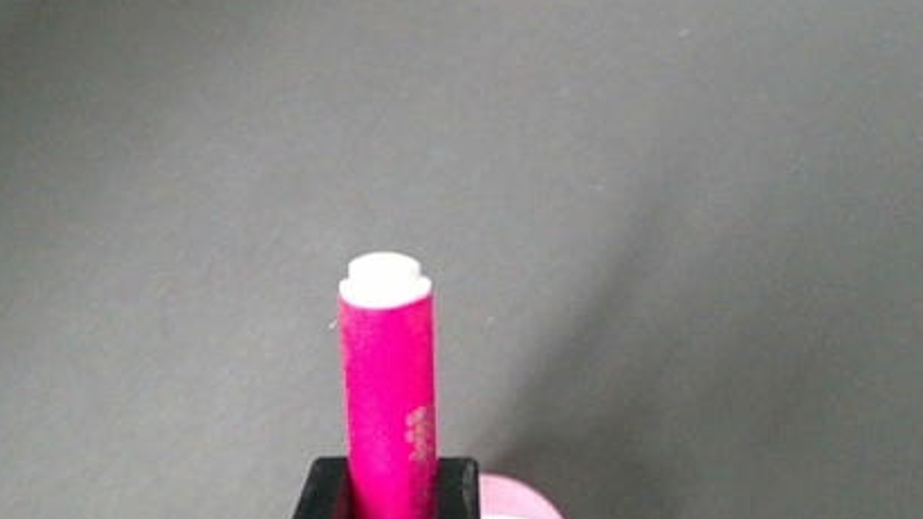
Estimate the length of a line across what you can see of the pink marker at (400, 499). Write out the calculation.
Real size ≈ 1.4 cm
Edge pixels: (353, 500), (431, 499)
Size in pixels = √((431 - 353)² + (500 - 499)²) = 78 px
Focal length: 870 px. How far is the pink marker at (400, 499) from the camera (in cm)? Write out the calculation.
Depth = focal length × real size / size in pixels = 870 × 1.4 / 78 = 15.6 cm
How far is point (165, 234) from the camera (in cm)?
37.5
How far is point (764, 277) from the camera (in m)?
0.369
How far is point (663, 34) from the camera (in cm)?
38.4
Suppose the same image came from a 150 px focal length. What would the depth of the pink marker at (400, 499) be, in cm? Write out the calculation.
Depth = focal length × real size / size in pixels = 150 × 1.4 / 78 = 2.7 cm
